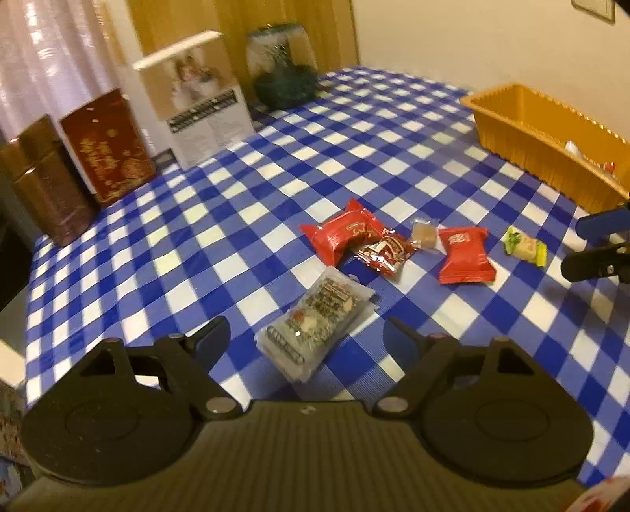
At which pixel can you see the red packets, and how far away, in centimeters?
(347,236), 24.1 centimeters

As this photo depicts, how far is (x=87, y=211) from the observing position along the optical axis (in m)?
0.37

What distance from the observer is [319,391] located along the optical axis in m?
0.18

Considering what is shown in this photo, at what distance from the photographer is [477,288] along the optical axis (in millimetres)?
207

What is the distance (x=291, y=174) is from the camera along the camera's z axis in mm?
357

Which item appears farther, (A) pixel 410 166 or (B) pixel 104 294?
(A) pixel 410 166

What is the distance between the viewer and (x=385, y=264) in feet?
0.72

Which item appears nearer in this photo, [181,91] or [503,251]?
[503,251]

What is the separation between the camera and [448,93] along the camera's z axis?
47.7cm

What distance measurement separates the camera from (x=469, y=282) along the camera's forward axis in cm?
21.2

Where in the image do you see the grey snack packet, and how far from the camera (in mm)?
(313, 325), 195 mm

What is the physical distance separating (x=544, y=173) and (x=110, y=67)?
56.61 inches

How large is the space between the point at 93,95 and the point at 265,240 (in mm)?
1236

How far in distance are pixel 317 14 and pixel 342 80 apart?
0.593 feet

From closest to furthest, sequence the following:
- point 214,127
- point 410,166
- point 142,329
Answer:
1. point 142,329
2. point 410,166
3. point 214,127

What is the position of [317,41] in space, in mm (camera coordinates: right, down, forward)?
(26, -487, 566)

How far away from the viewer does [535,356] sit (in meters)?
0.16

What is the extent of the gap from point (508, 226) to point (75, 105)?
57.51 inches

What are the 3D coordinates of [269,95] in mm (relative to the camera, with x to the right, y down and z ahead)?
(-67, -281, 486)
